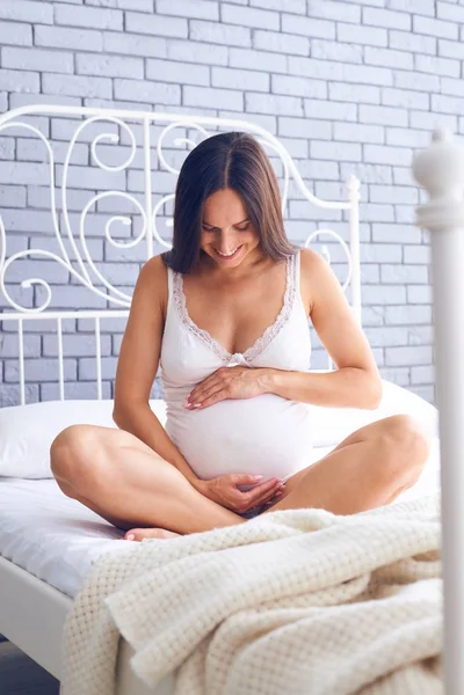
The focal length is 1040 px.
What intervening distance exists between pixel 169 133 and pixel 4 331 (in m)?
0.83

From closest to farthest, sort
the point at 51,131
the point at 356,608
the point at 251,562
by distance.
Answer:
the point at 356,608
the point at 251,562
the point at 51,131

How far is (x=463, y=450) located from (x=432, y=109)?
10.7 ft

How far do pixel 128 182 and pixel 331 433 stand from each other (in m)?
1.05

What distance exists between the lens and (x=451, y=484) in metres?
0.74

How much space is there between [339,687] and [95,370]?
2.28m

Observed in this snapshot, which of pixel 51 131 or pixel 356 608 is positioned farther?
pixel 51 131

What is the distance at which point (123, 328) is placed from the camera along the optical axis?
10.5ft

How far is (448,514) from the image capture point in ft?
2.42

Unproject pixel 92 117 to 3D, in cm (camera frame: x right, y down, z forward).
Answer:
(-41, -68, 306)

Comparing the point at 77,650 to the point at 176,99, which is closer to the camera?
the point at 77,650

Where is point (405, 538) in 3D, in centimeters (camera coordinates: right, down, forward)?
(20, 22, 122)

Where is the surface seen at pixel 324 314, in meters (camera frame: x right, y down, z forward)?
(0.19, -0.07, 2.12)

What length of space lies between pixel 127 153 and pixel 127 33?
1.23 feet

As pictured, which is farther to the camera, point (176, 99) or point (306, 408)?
point (176, 99)

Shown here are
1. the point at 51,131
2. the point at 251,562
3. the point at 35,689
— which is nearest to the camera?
the point at 251,562

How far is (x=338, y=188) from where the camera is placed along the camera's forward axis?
3.58 meters

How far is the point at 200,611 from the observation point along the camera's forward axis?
1.14 metres

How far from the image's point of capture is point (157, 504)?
1787mm

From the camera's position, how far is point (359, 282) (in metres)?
3.34

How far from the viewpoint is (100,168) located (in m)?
3.16

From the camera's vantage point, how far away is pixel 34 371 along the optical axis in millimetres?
3039

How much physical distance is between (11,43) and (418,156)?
8.31 ft
